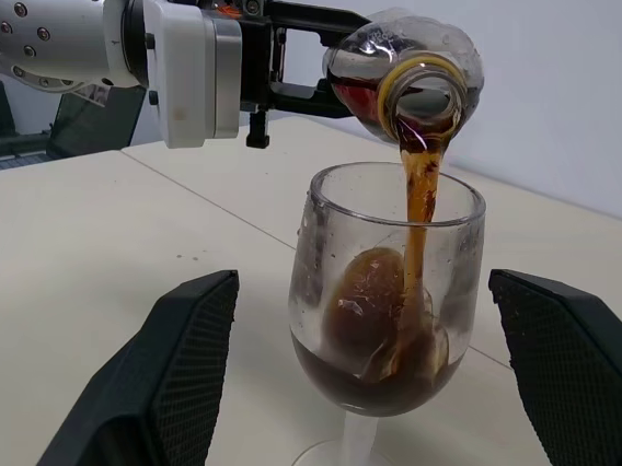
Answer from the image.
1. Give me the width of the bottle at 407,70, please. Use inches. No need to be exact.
roughly 2 inches
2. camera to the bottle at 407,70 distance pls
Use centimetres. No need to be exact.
Close to 14 centimetres.
